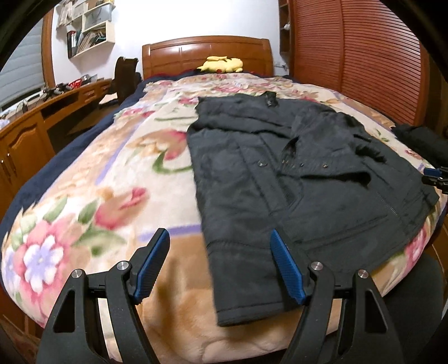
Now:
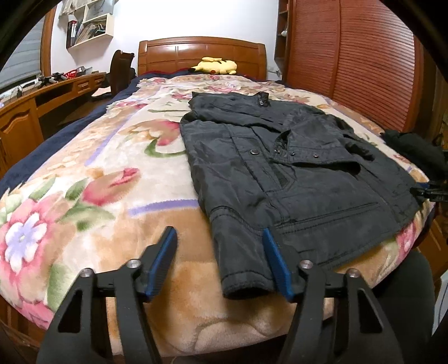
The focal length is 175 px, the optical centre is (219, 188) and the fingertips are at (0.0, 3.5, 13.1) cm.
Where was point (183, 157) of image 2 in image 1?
[190, 173]
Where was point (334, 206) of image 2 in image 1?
[340, 225]
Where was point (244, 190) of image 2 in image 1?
[249, 210]
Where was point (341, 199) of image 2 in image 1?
[348, 216]
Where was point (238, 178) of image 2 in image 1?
[245, 197]
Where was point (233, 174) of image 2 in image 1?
[240, 192]
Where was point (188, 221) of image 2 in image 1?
[194, 248]
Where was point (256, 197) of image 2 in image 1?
[262, 218]
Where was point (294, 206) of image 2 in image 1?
[300, 226]
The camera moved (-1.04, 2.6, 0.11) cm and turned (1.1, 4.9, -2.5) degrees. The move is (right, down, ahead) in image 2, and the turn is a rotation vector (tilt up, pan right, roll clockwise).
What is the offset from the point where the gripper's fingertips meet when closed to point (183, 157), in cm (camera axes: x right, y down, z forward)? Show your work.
Same point in image 1: (190, 173)
Lens distortion: small
Corrected for the turn = (190, 173) rotated by (-1.1, -4.9, 2.5) degrees = (175, 175)
Disparity in y = 175 - 157 = 18 px
Pixels from centre = 175 - 188 = -13 px
Depth = (focal length * move down - pixels from centre * move ahead) / disparity = (175 * 2.6 - (-13) * 0.11) / 18 = (455 - (-1.43)) / 18 = 456.43 / 18 = 25.4 cm
Right of the camera: about -5.4 cm
Down from the camera: about -4.6 cm
Offset = (right, down, depth) - fingertips = (-5.4, -4.6, 25.4) - (0.0, 3.5, 13.1) = (-5.4, -8.1, 12.3) cm
If I closed now, would that point be between the fingertips? no
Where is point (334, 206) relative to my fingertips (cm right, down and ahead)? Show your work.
Same point in image 1: (340, 225)
Lens distortion: too large to triangulate
Estimated depth: about 14.0 cm
Right of the camera: about 11.0 cm
Down from the camera: about 1.7 cm
Offset = (right, down, depth) - fingertips = (11.0, 1.7, 14.0) - (0.0, 3.5, 13.1) = (11.0, -1.8, 0.9) cm
If I closed now, would that point be between the fingertips? no
